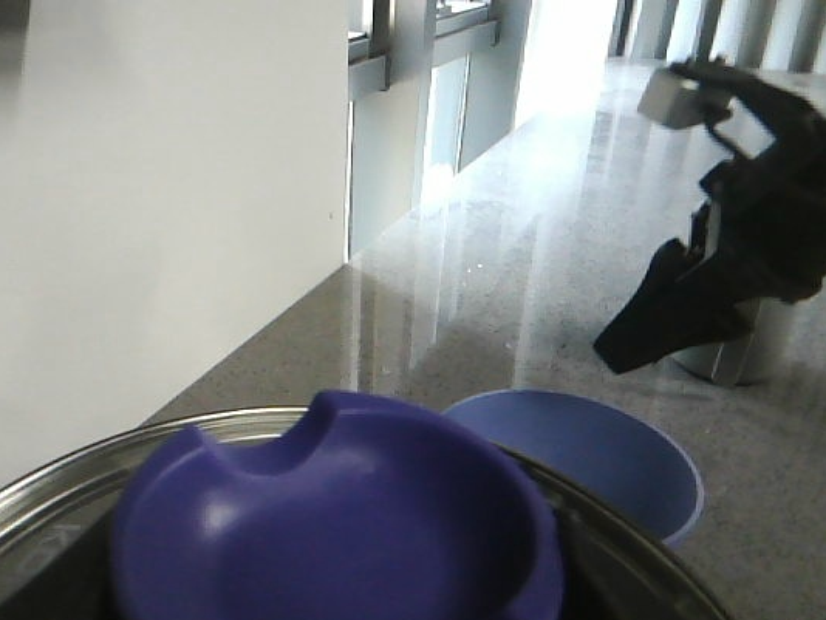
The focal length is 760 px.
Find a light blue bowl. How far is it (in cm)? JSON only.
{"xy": [624, 459], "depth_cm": 46.2}
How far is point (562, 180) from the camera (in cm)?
110.6
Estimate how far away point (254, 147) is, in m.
0.611
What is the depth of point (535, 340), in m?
0.684
